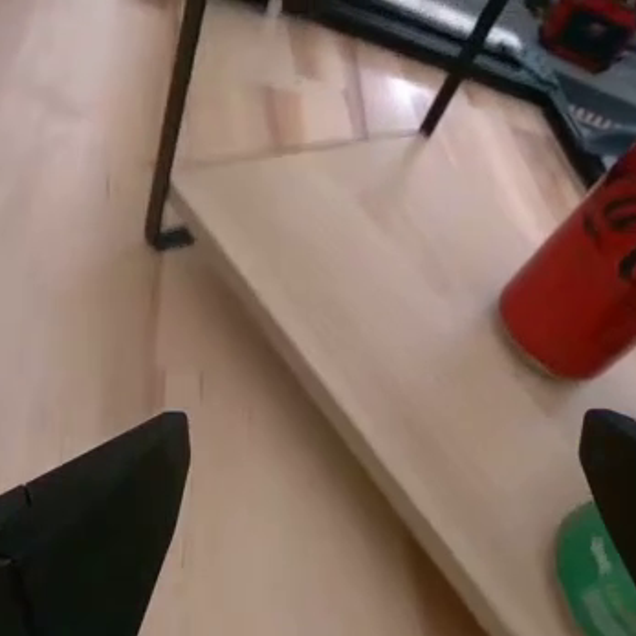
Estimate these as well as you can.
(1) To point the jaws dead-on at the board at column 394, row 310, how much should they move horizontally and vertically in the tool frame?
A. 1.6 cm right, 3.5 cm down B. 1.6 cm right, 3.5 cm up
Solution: A.
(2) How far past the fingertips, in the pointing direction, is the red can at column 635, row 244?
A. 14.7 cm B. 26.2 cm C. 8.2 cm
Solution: A.
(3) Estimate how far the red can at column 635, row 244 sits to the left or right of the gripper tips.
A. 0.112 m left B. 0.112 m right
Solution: B.
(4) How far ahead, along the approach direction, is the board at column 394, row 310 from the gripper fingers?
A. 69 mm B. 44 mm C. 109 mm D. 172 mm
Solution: D.
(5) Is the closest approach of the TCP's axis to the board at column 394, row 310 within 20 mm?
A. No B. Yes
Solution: A.
